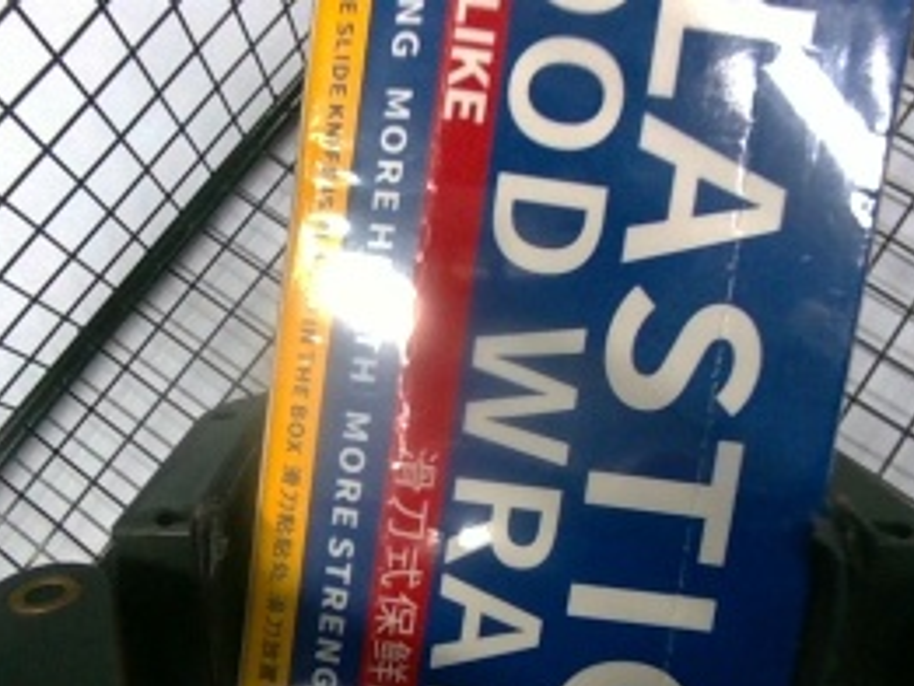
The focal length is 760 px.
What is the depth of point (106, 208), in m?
0.17
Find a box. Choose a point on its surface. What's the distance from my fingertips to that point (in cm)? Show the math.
Where the fingertips would meet: pixel (475, 463), depth ≈ 11.2 cm
Box: pixel (590, 166), depth ≈ 6.1 cm
Forward = object depth − fingertip depth = 6.1 − 11.2 = -5.1 cm
Right of the fingertips ≈ 0.5 cm
Down from the fingertips ≈ -2.7 cm
Total distance = √(forward² + right² + down²) = √((-5.1)² + 0.5² + (-2.7)²) = 5.8 cm
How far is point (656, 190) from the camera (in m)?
0.06
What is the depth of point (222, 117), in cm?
18.3
